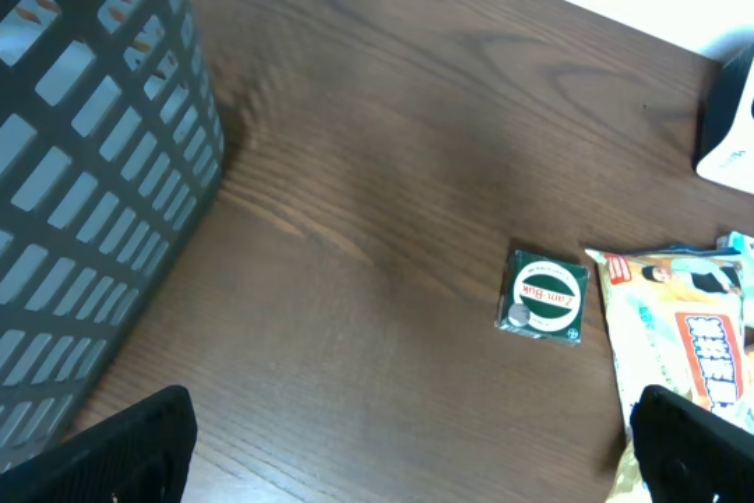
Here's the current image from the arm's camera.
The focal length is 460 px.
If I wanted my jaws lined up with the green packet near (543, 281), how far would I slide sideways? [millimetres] 107 right
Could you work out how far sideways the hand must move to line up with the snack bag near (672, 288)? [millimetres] 200 right
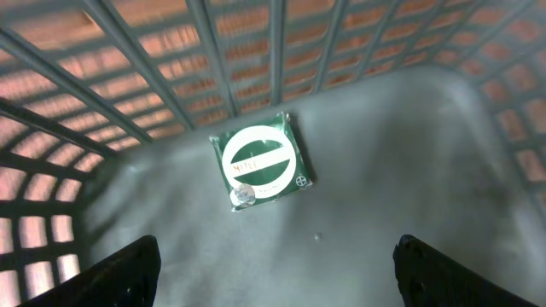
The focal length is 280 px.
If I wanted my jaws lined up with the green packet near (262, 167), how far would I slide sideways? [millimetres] 9 left
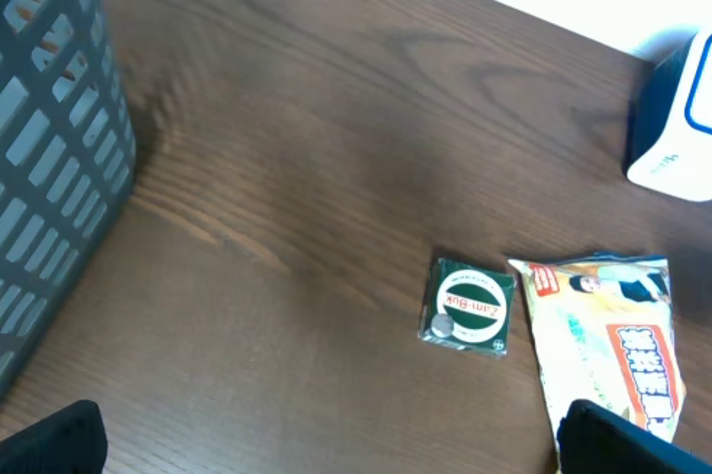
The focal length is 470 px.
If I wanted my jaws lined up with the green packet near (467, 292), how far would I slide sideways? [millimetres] 106 right
